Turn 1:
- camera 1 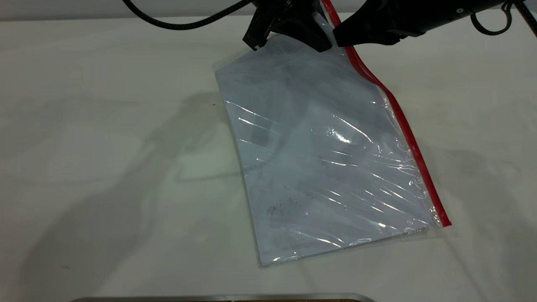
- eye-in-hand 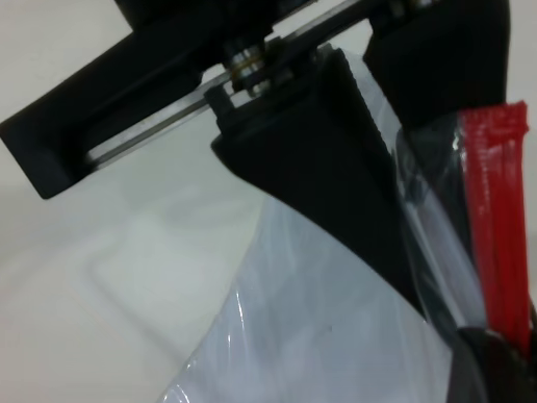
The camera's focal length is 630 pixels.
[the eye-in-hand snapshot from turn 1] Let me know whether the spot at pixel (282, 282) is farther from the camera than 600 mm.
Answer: Nope
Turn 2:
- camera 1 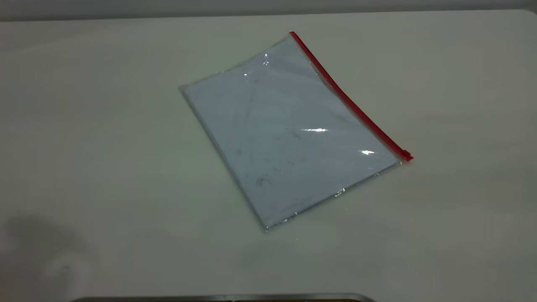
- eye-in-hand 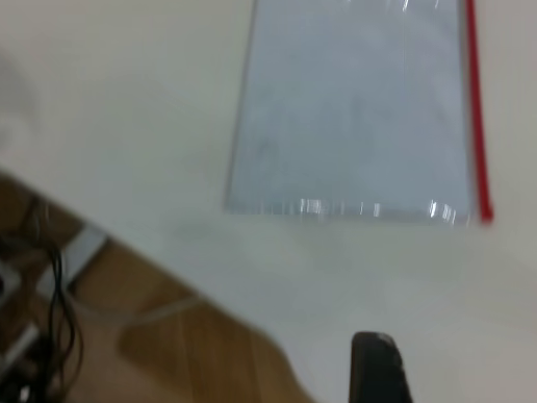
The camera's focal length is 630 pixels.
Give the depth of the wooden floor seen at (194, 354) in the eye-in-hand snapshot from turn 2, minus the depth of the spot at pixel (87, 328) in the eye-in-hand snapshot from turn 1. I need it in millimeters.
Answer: 1030
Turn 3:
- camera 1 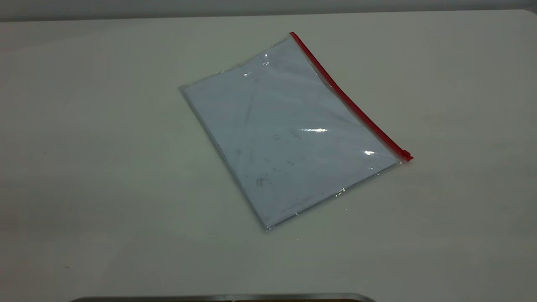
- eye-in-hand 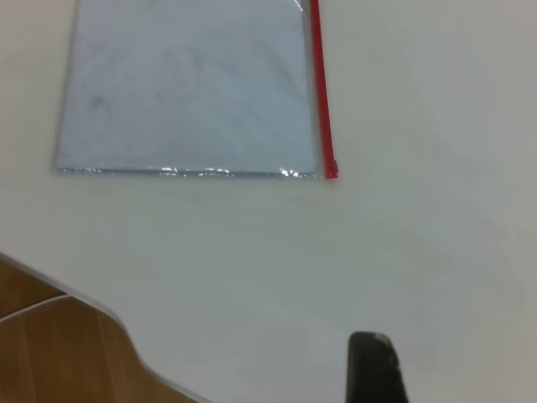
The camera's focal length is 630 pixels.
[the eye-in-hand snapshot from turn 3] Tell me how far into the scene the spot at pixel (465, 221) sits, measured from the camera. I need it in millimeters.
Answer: 531
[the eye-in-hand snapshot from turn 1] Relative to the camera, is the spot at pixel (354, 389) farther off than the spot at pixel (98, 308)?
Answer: Nope
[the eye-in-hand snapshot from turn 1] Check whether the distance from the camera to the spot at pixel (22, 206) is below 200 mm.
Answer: Nope
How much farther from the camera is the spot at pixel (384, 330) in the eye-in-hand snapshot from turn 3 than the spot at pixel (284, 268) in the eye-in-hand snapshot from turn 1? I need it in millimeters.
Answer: 162
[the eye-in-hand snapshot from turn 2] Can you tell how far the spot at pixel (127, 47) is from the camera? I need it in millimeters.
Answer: 670
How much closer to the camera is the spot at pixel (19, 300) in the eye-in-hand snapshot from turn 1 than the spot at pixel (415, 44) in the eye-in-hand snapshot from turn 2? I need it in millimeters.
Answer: 298
